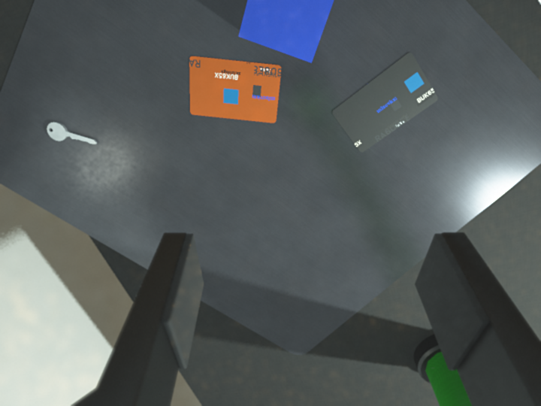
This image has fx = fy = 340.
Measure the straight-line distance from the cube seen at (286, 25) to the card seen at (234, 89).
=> It's about 93 millimetres.
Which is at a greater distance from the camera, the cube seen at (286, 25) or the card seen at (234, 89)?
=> The farther one is the card.
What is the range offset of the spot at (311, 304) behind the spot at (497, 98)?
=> That's about 125 millimetres.
